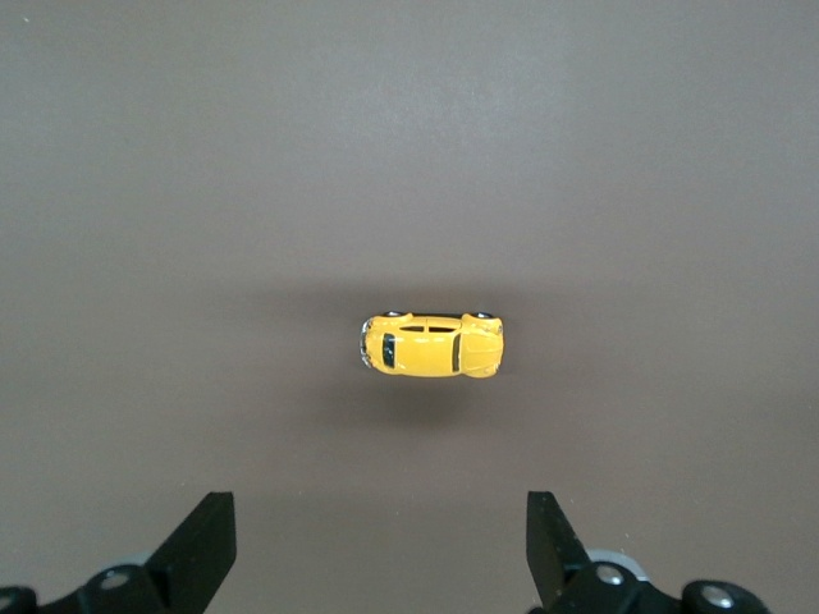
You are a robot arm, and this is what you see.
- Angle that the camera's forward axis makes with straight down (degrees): 13
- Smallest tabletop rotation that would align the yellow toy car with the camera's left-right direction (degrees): 1
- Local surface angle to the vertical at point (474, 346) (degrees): 81
